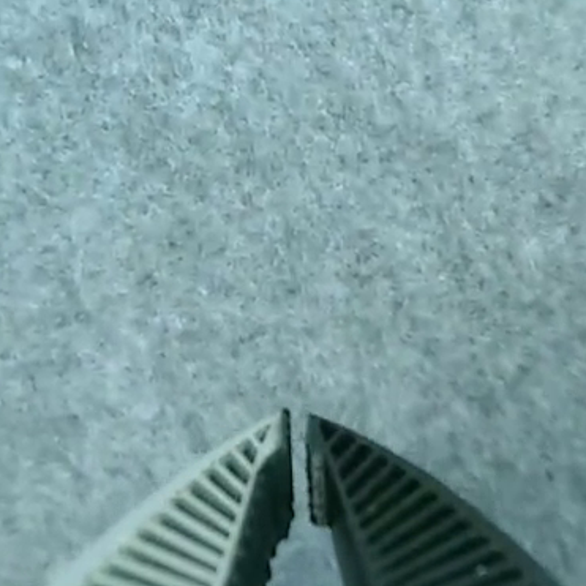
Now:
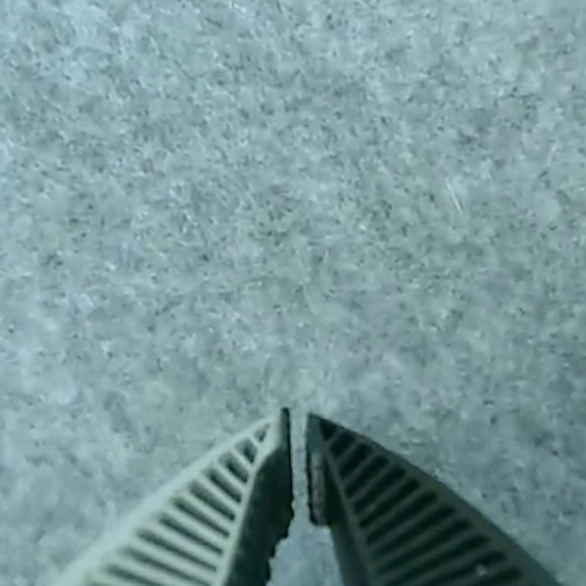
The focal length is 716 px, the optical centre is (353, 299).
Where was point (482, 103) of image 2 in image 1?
[563, 172]
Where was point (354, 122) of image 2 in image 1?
[443, 178]
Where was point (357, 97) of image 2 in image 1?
[449, 154]
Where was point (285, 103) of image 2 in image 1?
[379, 154]
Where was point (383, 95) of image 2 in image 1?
[471, 155]
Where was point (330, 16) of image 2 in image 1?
[429, 77]
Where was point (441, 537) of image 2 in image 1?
on the gripper
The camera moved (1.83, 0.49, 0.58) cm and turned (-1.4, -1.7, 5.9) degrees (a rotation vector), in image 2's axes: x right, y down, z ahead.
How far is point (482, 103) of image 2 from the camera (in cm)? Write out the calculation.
Match in image 1: (563, 172)
Lens distortion: small
Without the rotation = (563, 172) rotated by (1.4, 1.7, -5.9) degrees = (572, 130)
Parallax in x = 572 - 482 = 90 px
Pixels from centre = 572 - 353 = 219 px
Depth = (focal length * move right - pixels from centre * move ahead) / parallax = (716 * 1.83 - 219 * 0.58) / 90 = (1310.28 - 127.02) / 90 = 1183.26 / 90 = 13.1 cm
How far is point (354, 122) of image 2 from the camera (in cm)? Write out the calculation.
Match in image 1: (443, 178)
Lens distortion: small
Without the rotation = (443, 178) rotated by (1.4, 1.7, -5.9) degrees = (451, 150)
Parallax in x = 451 - 354 = 97 px
Pixels from centre = 451 - 353 = 98 px
Depth = (focal length * move right - pixels from centre * move ahead) / parallax = (716 * 1.83 - 98 * 0.58) / 97 = (1310.28 - 56.84) / 97 = 1253.44 / 97 = 12.9 cm
